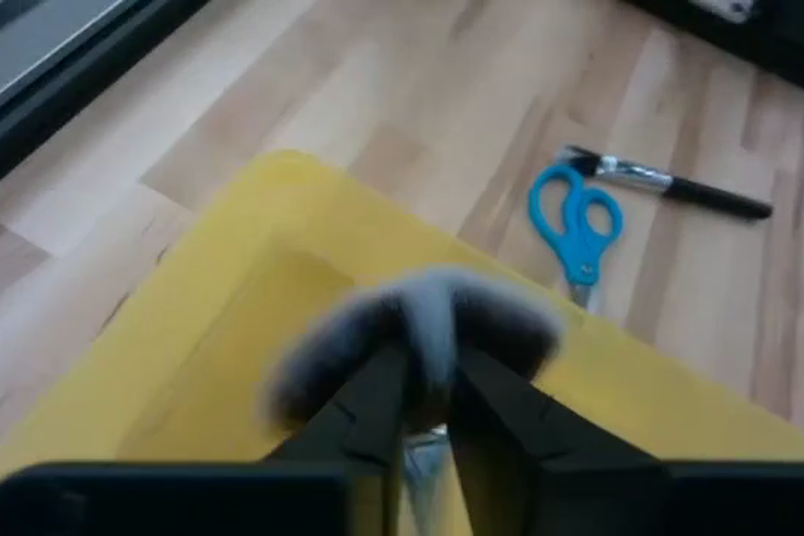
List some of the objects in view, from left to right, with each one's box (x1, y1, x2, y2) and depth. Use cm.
- blue scissors: [529, 164, 622, 308]; 27.2 cm
- black paintbrush: [558, 146, 773, 219]; 29.8 cm

